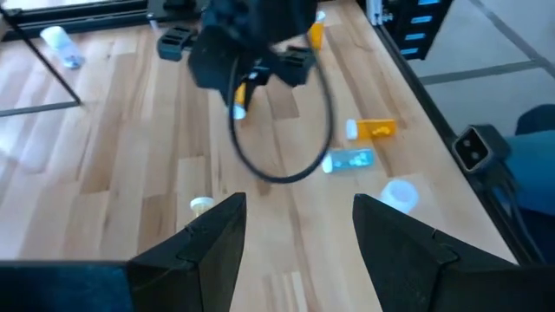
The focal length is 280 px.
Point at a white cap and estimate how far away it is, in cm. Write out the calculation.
Location: (400, 196)
Edges: (386, 187), (416, 202)
Apparent size = √((416 - 386)² + (202 - 187)²) = 34 px
Physical size ≈ 3.0 cm
Depth = focal length × physical size / apparent size = 280 × 3.0 / 34 = 24.7 cm
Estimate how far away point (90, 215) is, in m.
0.335
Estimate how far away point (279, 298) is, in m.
0.282
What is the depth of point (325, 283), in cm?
28.8
